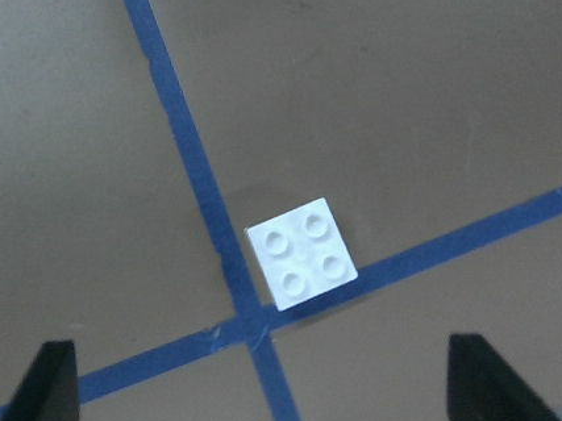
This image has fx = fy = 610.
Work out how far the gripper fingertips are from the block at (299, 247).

71 millimeters

